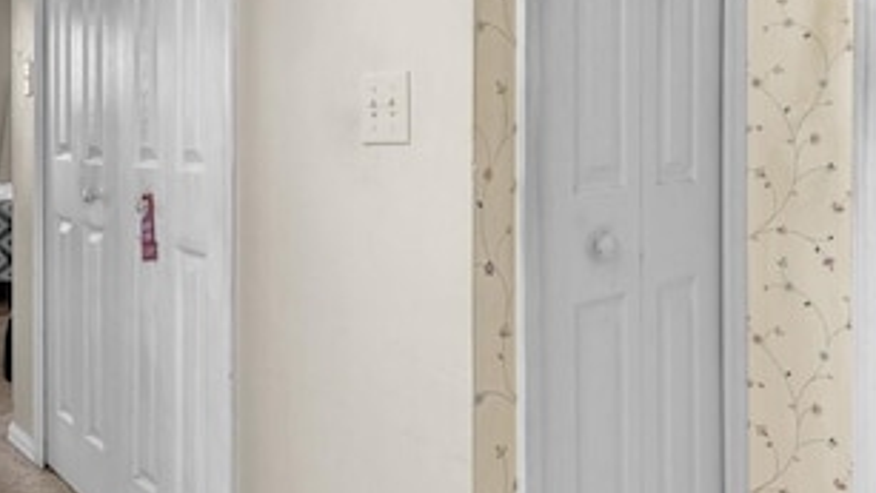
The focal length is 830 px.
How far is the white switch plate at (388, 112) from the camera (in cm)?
130.4
